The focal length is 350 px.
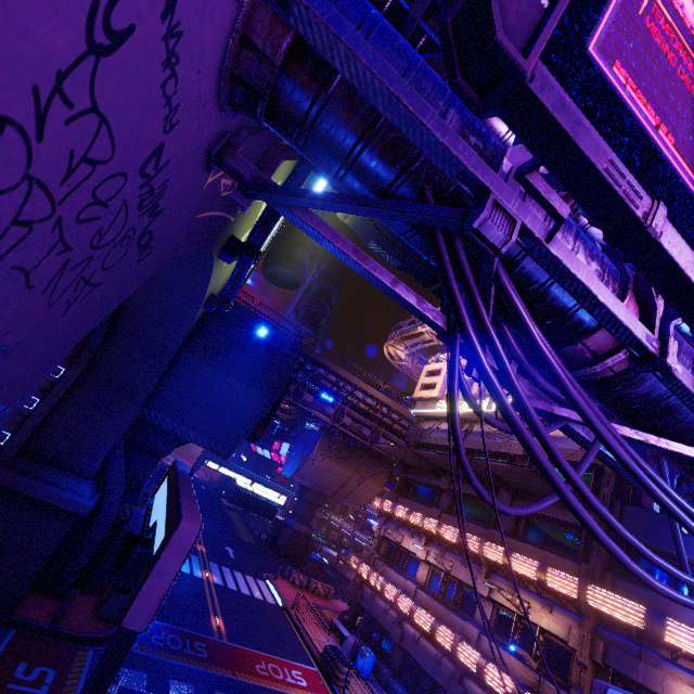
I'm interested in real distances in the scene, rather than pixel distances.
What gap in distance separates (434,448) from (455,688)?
14233 mm

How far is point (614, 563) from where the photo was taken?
48.5 feet

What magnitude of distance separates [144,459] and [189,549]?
17.1 m

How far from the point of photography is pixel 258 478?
1786 cm

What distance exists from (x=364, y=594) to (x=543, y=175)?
2828 centimetres

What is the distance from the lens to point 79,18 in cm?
145

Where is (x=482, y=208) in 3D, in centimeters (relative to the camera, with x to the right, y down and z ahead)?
(109, -111, 279)

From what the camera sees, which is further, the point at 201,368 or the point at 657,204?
the point at 201,368

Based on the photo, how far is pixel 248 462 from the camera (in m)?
65.5

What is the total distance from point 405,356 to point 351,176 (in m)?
36.5

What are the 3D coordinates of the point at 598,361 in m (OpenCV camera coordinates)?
(3.01, 0.18, 4.16)

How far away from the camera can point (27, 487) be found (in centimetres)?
1250

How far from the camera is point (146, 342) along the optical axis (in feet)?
47.9

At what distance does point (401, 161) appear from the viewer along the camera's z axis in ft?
10.6

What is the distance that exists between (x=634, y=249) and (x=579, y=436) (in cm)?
456

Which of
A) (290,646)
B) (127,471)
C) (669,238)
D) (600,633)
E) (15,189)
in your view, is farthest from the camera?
(290,646)

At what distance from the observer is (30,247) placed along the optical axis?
205 centimetres

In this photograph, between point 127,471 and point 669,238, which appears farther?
point 127,471

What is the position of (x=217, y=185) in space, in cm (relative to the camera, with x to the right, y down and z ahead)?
(-183, -228, 491)

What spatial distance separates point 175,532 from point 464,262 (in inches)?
162

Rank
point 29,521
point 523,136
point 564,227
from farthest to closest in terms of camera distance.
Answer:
1. point 29,521
2. point 564,227
3. point 523,136

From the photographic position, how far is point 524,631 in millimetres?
16375

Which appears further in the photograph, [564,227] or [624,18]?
[564,227]
